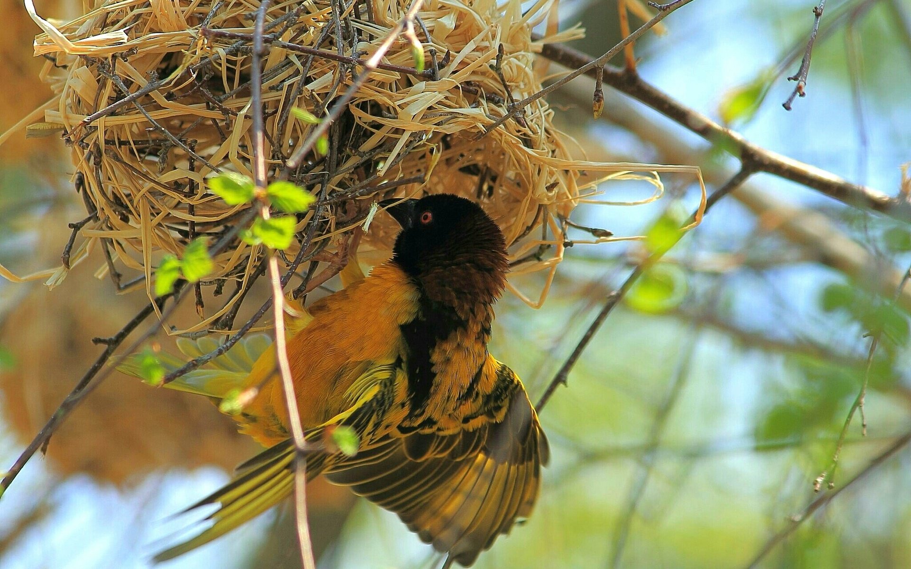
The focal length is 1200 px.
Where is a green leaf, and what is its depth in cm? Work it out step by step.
Position in the image: (659, 289)
Edges: (629, 305), (685, 275)
Size in the image = sqrt((685 - 629)^2 + (305 - 275)^2) = 64 px
Physical size ≈ 1.9 cm
Depth = focal length * physical size / size in the image = 1200 * 1.9 / 64 = 35.6 cm
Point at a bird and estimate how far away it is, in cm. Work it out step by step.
Position in the image: (395, 390)
Edges: (169, 558), (504, 241)
Size in the image = sqrt((504 - 169)^2 + (558 - 241)^2) = 461 px
Physical size ≈ 12.9 cm
Depth = focal length * physical size / size in the image = 1200 * 12.9 / 461 = 33.6 cm
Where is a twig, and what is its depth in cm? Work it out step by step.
Position in the image: (622, 292)
Edges: (535, 409), (740, 170)
Size in the image = sqrt((740 - 535)^2 + (409 - 170)^2) = 315 px
Physical size ≈ 8.5 cm
Depth = focal length * physical size / size in the image = 1200 * 8.5 / 315 = 32.4 cm
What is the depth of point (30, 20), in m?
0.393
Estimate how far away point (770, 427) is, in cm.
31.7
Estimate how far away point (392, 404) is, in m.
0.321
